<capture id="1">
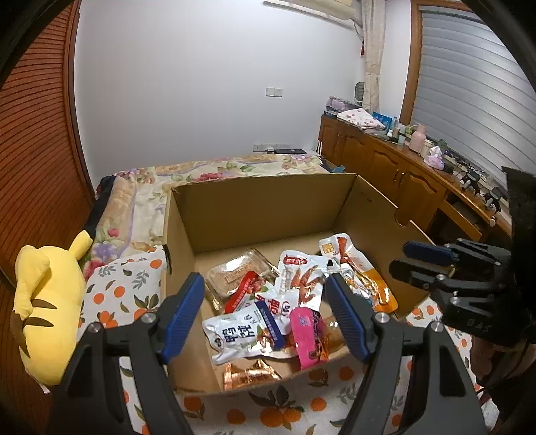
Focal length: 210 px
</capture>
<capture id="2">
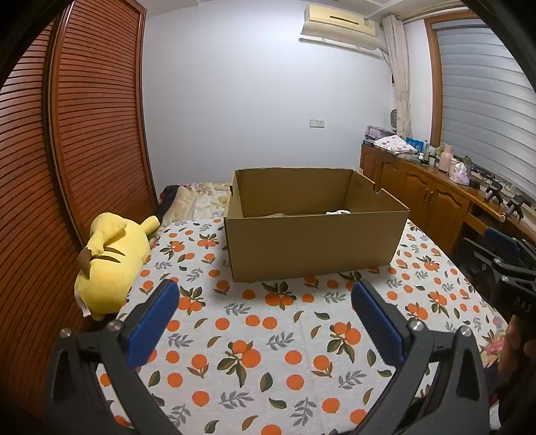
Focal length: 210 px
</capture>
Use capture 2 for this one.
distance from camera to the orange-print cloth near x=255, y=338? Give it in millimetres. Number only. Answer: 242
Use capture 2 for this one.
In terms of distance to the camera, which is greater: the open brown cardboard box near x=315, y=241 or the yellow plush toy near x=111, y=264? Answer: yellow plush toy
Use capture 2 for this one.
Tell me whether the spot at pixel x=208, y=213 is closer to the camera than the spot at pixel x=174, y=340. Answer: no
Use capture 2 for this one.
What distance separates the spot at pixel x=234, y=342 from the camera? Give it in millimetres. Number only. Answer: 236
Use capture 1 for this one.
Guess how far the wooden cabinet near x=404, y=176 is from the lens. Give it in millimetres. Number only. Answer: 1233
